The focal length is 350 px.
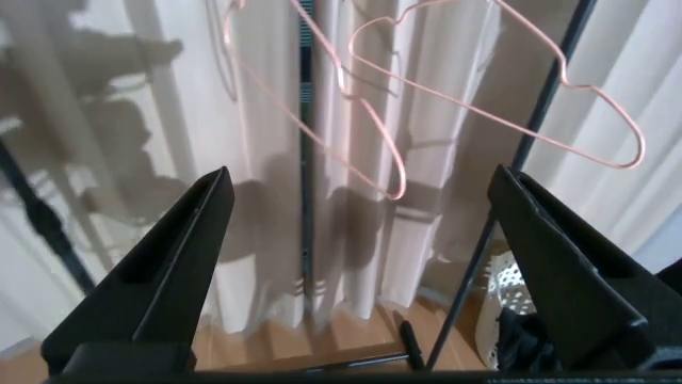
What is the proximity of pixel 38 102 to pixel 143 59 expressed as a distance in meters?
0.244

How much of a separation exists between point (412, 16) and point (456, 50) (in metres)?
0.116

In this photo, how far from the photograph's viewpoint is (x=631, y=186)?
1.117 metres

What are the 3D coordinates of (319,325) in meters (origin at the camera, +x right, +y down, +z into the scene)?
(-0.068, 0.486, 1.259)

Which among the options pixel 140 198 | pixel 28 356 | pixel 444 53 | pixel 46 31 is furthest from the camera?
pixel 28 356

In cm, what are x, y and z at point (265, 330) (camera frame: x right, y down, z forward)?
(-26.0, 50.0, 125.3)

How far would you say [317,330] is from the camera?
126.4cm

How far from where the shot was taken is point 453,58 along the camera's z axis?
72.2 cm

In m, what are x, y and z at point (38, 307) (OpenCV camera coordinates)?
(-0.896, 0.349, 1.034)

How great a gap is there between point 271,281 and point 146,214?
1.440 ft

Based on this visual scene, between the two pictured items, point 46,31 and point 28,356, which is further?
point 28,356

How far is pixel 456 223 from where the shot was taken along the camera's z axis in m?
1.128

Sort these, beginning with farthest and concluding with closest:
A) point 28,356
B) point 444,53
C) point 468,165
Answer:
point 28,356 > point 468,165 > point 444,53

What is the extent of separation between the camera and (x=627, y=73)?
827 millimetres

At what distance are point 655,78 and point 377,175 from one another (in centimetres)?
72.9

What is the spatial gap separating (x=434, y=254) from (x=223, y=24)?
3.253 ft

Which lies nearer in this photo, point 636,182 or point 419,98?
point 419,98

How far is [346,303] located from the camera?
50.69 inches

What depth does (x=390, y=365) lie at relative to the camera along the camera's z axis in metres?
1.163

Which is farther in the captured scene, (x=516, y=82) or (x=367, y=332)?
(x=367, y=332)

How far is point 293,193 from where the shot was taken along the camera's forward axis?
86.5 centimetres

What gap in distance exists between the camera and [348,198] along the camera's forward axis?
96.3cm

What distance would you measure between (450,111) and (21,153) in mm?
915
